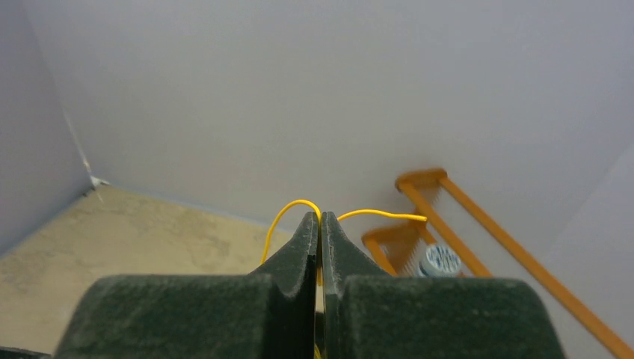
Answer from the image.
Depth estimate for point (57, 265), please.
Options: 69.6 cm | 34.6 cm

69.6 cm

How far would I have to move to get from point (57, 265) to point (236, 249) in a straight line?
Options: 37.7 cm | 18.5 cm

37.7 cm

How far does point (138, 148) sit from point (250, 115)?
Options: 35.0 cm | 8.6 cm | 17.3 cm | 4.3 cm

35.0 cm

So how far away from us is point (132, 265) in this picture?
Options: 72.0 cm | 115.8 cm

72.0 cm

